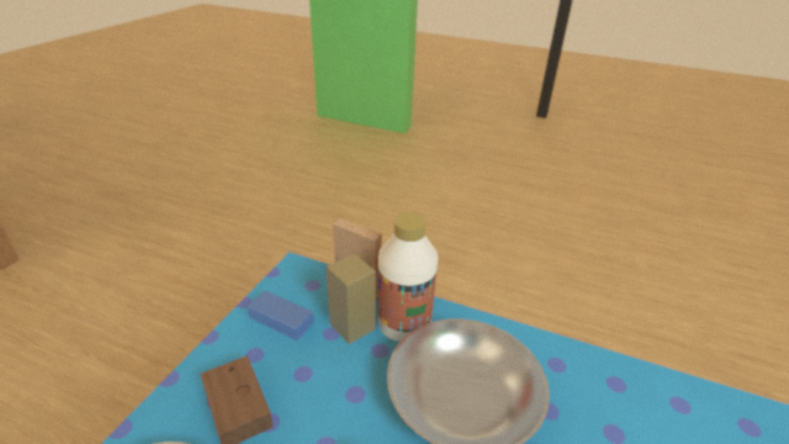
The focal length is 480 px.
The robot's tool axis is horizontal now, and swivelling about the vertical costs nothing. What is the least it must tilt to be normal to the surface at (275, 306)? 90°
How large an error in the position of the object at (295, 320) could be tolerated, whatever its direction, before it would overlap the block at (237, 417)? 51 millimeters
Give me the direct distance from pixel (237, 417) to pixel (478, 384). 219 millimeters
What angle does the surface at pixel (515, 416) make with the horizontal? 33°
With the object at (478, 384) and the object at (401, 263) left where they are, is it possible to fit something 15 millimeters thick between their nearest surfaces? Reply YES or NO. NO
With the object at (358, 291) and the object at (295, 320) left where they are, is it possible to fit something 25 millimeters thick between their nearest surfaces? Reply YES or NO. NO
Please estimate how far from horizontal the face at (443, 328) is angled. 58°
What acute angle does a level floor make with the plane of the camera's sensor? 55°
